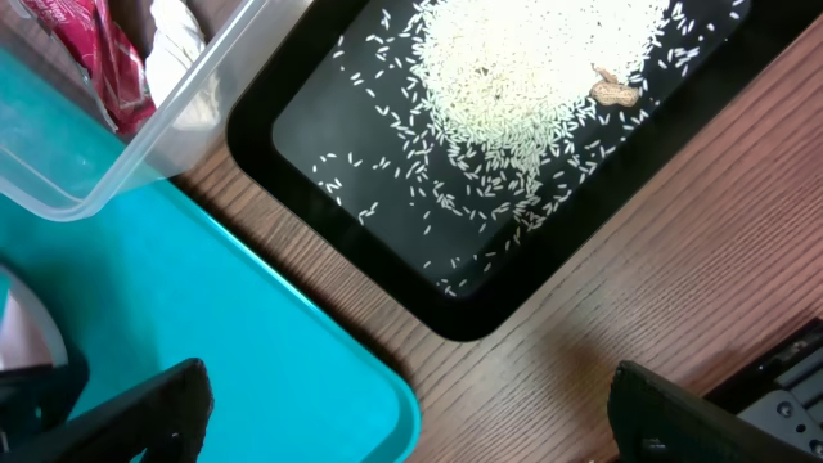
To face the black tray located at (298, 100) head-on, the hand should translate 6.6 centimeters to the left and 3.8 centimeters up.
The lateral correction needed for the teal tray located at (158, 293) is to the left.
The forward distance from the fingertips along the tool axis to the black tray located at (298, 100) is 18.4 centimeters.
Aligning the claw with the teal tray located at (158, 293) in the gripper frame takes 16.7 centimeters to the left and 8.3 centimeters down.
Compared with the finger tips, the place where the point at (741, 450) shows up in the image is lower.
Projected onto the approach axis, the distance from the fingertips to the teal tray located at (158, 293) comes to 16.1 centimeters.
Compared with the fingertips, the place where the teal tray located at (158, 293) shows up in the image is higher.
